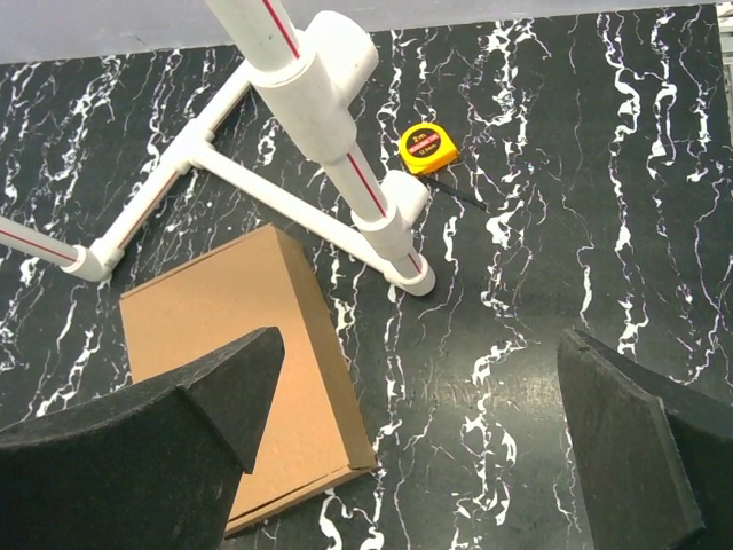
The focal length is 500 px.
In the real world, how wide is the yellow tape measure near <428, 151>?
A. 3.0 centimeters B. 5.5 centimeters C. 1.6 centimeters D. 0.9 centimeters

B

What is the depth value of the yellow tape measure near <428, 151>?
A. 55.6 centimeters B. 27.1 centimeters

A

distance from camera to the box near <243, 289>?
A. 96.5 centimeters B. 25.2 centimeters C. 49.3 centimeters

C

